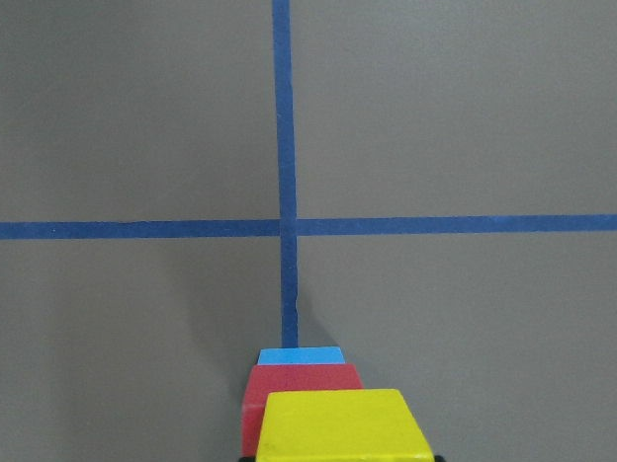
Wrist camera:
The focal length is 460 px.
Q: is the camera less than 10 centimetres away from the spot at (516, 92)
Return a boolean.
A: false
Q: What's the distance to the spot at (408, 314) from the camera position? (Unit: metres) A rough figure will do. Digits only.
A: 0.28
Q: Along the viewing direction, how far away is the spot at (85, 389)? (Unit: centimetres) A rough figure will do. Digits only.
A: 27
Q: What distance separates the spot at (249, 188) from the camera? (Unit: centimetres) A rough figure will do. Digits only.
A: 27
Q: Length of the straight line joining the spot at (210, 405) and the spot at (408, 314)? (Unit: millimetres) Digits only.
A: 132
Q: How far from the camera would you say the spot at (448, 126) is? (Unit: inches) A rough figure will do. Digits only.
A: 11
